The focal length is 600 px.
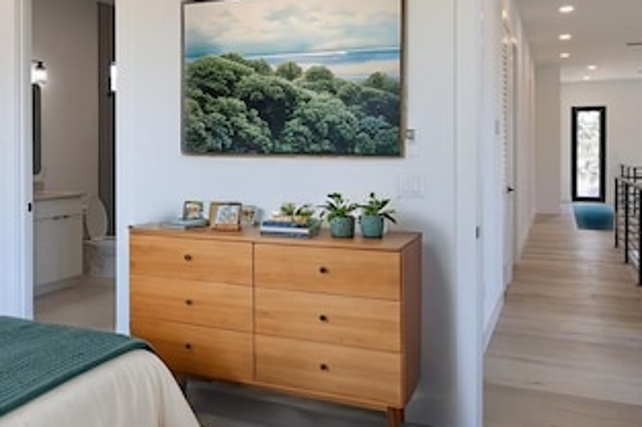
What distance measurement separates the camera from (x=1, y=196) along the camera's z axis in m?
3.77

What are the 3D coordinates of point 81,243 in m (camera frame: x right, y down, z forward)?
(-2.33, 0.28, 5.59)

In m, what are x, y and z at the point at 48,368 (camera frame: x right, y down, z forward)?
(-0.89, 0.50, 1.90)

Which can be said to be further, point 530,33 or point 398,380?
point 530,33

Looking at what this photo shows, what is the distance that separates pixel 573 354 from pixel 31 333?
11.0 feet

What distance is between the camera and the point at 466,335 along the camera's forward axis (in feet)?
9.79

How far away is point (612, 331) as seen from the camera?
4.69 m

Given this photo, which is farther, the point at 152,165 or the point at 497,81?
the point at 497,81

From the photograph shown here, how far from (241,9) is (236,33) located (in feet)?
0.44

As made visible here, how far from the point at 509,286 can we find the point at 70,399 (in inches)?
197

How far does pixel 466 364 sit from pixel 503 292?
9.25 feet

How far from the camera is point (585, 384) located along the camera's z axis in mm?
3676

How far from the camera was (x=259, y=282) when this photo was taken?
274 cm

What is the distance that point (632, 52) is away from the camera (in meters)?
10.1

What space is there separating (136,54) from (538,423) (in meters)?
2.86

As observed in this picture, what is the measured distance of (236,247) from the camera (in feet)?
9.06

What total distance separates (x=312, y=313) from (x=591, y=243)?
726 centimetres

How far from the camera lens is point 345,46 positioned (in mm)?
2957

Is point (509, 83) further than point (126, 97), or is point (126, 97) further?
point (509, 83)

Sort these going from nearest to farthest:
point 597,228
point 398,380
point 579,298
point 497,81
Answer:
point 398,380 < point 497,81 < point 579,298 < point 597,228

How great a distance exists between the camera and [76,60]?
5844 millimetres

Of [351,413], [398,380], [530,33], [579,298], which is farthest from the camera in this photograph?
[530,33]

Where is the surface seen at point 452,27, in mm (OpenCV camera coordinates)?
(597, -874, 2813)
